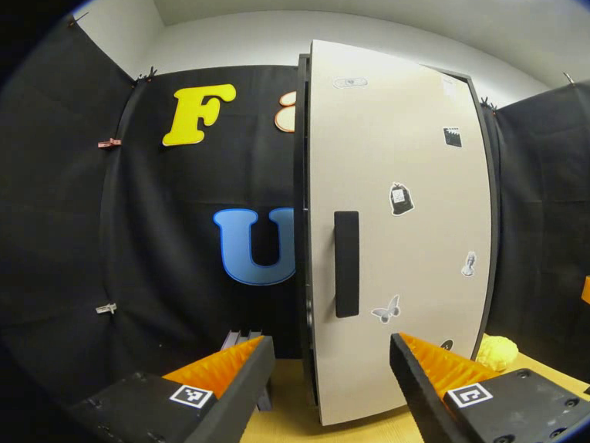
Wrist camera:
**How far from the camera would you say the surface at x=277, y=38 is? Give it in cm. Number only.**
87.9

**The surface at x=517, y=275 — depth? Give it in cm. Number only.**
71.7

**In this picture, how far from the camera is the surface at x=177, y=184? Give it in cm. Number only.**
82.4

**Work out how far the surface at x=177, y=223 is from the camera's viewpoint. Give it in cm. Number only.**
82.1

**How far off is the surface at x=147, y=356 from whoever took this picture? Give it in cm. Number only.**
78.4

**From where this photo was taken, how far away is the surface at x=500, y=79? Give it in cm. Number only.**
77.8

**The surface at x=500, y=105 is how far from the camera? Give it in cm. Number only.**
88.1

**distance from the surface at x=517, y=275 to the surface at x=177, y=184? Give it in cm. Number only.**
144.7

